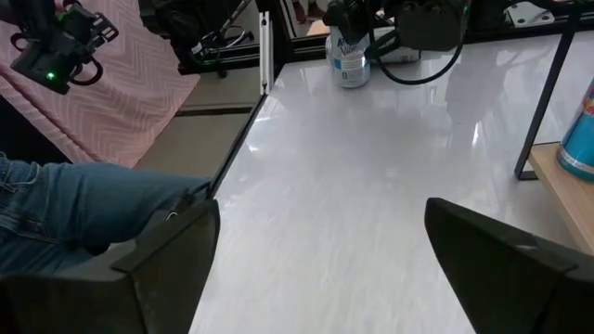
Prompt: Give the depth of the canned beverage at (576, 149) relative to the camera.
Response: 24.3 centimeters

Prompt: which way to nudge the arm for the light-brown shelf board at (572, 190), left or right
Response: Right

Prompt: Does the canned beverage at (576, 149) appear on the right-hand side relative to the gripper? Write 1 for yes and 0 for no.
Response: 1

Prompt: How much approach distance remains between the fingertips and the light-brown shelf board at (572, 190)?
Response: 13.0 centimeters

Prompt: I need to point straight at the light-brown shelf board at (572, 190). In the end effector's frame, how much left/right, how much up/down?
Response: Right by 21.9 centimeters and down by 5.0 centimeters

